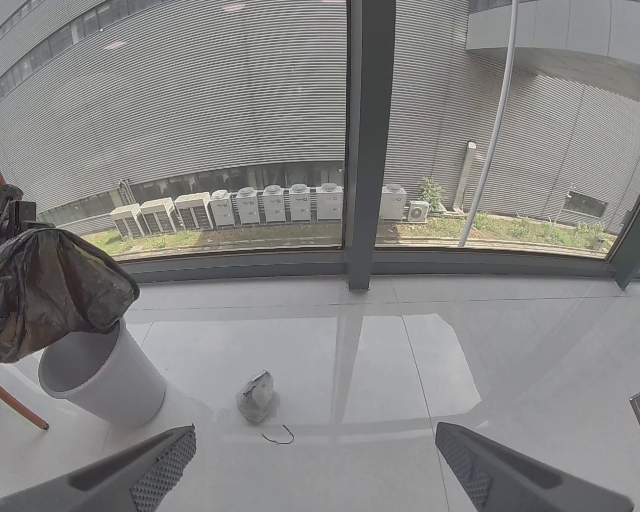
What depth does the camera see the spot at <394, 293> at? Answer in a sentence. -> I'd say 81 cm.
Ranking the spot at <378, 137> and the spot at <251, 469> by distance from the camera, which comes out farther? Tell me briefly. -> The spot at <378, 137>.
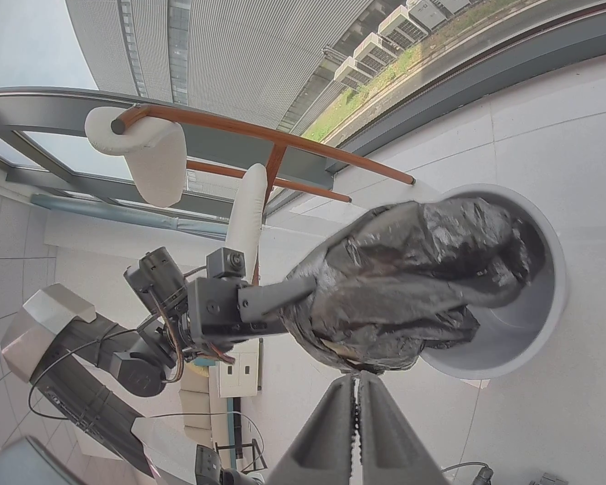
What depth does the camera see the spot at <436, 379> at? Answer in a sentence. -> I'd say 45 cm.
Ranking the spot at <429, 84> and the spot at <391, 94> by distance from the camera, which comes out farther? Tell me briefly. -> The spot at <391, 94>.
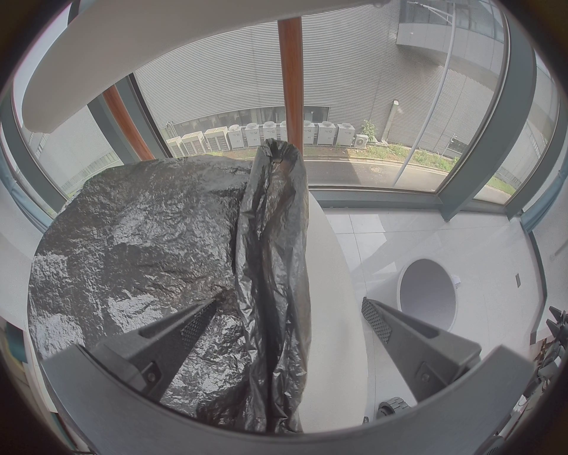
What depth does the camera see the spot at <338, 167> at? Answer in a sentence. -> I'd say 59 cm.
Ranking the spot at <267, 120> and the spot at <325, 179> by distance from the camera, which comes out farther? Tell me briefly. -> The spot at <325, 179>.
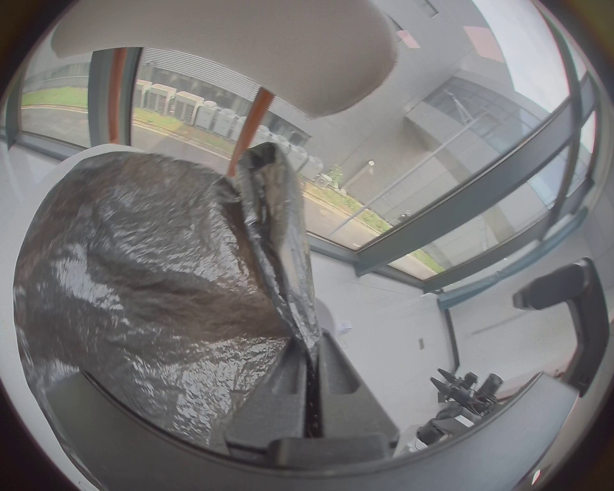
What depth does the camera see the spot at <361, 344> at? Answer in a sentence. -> I'd say 86 cm.
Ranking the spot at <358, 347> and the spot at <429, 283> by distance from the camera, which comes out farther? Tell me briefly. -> The spot at <429, 283>.
